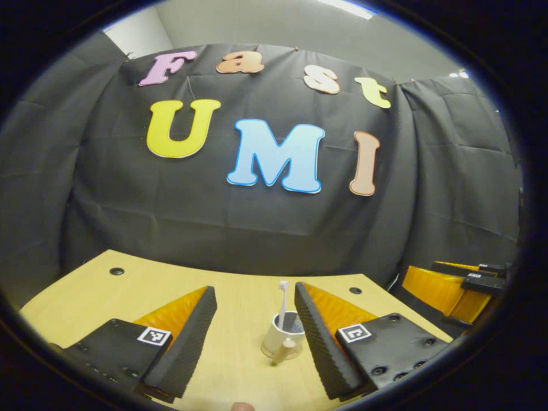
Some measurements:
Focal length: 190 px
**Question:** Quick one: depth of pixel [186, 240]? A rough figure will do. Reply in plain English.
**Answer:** Approximately 634 millimetres.

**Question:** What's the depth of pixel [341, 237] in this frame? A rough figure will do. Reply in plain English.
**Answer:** Estimated at 722 millimetres.

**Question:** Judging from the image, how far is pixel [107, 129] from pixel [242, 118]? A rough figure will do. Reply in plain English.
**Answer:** My estimate is 660 millimetres.

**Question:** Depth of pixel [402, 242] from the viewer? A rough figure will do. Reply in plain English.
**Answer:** Roughly 745 millimetres.

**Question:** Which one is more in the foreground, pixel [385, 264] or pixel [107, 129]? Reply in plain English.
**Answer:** Going with pixel [107, 129].

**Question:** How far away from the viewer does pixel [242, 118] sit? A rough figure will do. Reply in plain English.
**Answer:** Roughly 611 millimetres.

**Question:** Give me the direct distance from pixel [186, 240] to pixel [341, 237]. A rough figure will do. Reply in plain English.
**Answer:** About 627 millimetres.

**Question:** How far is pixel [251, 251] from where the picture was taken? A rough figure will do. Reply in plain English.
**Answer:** 677 millimetres, roughly.

